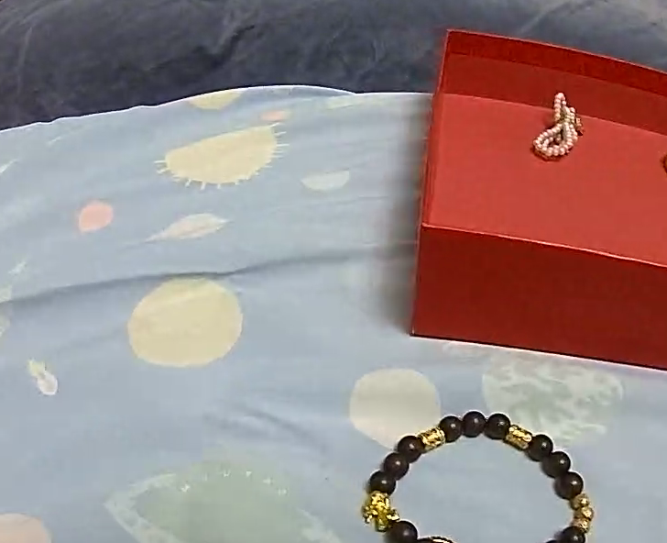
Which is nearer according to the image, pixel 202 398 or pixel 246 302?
pixel 202 398

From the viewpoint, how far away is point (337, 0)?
0.723 metres

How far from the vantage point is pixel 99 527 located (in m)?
0.147

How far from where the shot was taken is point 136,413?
18.0 cm

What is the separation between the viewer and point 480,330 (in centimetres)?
19.7

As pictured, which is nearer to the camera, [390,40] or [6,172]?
[6,172]

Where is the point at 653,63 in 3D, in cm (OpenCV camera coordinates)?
(44.9, -33.6, 70.6)

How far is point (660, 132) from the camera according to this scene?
357 millimetres

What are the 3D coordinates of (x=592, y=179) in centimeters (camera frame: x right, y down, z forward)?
(14.4, -5.9, 29.9)

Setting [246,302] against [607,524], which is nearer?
[607,524]

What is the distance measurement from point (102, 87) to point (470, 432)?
2.606ft

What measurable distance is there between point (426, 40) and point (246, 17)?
245 mm

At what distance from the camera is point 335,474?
0.161 m

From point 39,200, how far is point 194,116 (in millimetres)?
109

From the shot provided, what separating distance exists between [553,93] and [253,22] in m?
0.508

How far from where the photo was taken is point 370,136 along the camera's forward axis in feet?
1.069

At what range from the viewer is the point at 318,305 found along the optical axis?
21.7 centimetres

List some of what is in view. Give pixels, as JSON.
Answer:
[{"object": "bead bracelet", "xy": [475, 501]}]
